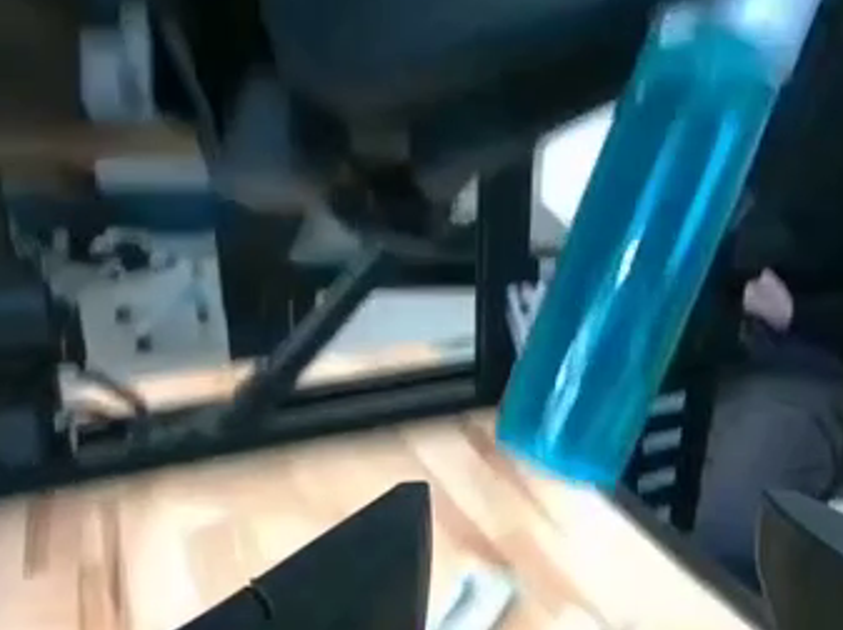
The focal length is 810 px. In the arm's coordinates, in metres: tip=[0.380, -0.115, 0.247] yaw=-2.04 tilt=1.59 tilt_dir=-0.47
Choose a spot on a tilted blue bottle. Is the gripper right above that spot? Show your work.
Tilted blue bottle: at (666, 221)
Going straight down, the gripper lands: below the image
Gap right in the image ~ 0.009 m
Gap up in the image ~ 0.017 m
Image right, in the arm's axes = (cos(yaw), sin(yaw)) = (cos(-2.04), sin(-2.04)) = (-0.452, -0.892)
Image up, in the arm's axes = (-sin(yaw), cos(yaw)) = (0.892, -0.452)
Move = gap right * image right + gap up * image up = 0.009 * (-0.452, -0.892) + 0.017 * (0.892, -0.452) = (0.011, -0.016) m
New position = tip + move = (0.380, -0.115) + (0.011, -0.016) = (0.391, -0.131) m
Length of the move = sqrt(0.011**2 + (-0.016)**2) = 0.019 m
Lined up (within 0.02 m)? 0.019 < 0.02, so yes
